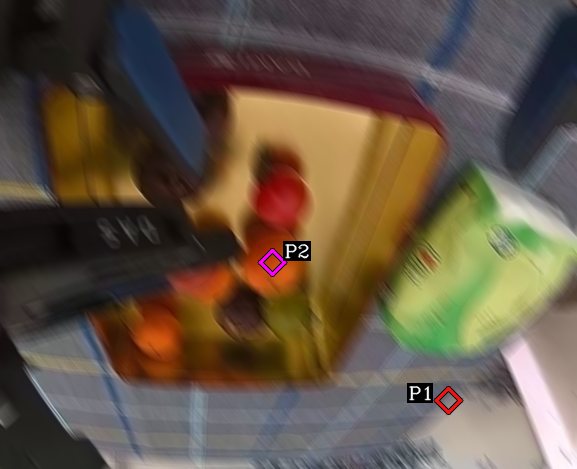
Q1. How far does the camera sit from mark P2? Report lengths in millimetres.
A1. Roughly 236 mm.

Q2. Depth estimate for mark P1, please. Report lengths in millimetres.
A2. It's roughly 503 mm from the lens.

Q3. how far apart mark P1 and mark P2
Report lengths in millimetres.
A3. Approximately 419 mm.

